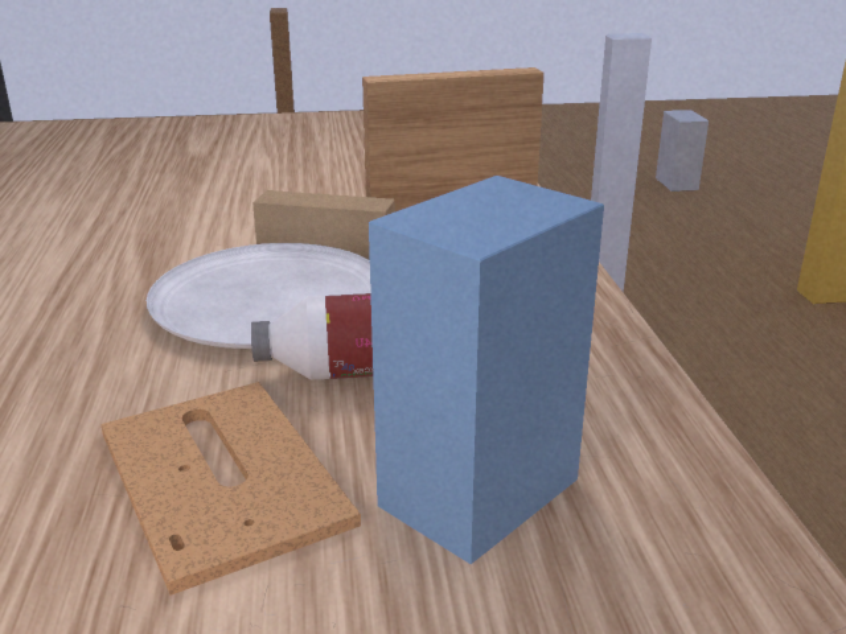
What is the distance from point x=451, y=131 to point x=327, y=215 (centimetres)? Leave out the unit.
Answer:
20
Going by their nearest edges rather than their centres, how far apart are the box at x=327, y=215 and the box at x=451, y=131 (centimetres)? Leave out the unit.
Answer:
9
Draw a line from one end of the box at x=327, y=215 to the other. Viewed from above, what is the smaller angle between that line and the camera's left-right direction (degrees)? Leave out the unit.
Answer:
12
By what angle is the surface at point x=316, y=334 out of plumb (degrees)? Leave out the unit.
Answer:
32
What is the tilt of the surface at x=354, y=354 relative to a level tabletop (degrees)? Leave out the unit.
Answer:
88
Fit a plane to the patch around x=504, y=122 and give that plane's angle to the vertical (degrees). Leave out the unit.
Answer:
0
